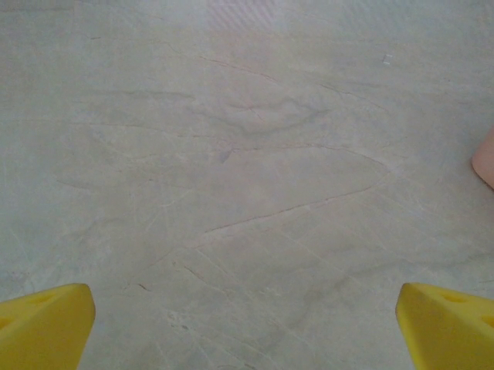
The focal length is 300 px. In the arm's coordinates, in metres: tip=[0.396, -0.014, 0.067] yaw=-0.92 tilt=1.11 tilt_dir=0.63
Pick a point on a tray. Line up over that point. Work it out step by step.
Tray: pixel (485, 162)
Spot straight below the gripper: (239, 335)
Gap right in the picture ≈ 0.145 m
Gap up in the picture ≈ 0.090 m
Picture right, in the arm's axes = (cos(yaw), sin(yaw)) = (cos(-0.92), sin(-0.92)) = (0.606, -0.796)
Picture up, in the arm's axes = (-sin(yaw), cos(yaw)) = (0.796, 0.606)
Move = gap right × picture right + gap up × picture up = 0.145 × (0.606, -0.796) + 0.090 × (0.796, 0.606) = (0.160, -0.061) m
New position = tip + move = (0.396, -0.014) + (0.160, -0.061) = (0.556, -0.075) m
Distance to move = √(0.160² + (-0.061)²) = 0.171 m
Already lined up (within 0.02 m)? 0.171 ≥ 0.02, so no
